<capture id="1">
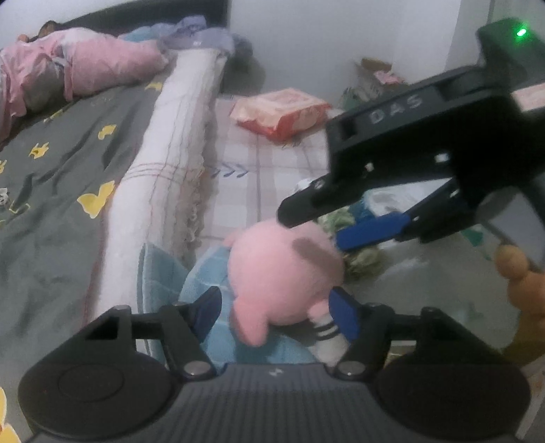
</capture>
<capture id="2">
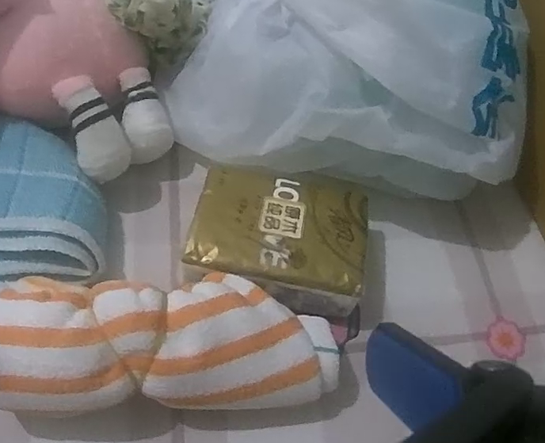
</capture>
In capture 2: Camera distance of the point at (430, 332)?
The point at (430, 332) sits 9.9 in from the camera.
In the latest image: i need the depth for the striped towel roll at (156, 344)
The distance between the lens and the striped towel roll at (156, 344) is 7.6 in.
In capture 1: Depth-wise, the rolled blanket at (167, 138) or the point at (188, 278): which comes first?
Checking the rolled blanket at (167, 138) against the point at (188, 278), the one with less depth is the point at (188, 278).
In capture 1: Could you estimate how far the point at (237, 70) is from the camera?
The distance from the camera to the point at (237, 70) comes out to 66.4 in.
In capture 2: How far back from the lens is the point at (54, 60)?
The distance from the camera to the point at (54, 60) comes out to 9.9 in.
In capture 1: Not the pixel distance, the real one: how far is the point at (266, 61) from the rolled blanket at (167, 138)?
A string stretched from the point at (266, 61) to the rolled blanket at (167, 138) would measure 67.6 in.
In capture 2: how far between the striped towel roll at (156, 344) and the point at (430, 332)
A straight line from the striped towel roll at (156, 344) to the point at (430, 332) would be 4.9 in long.
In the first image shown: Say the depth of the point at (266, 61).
The distance between the lens and the point at (266, 61) is 65.1 in.
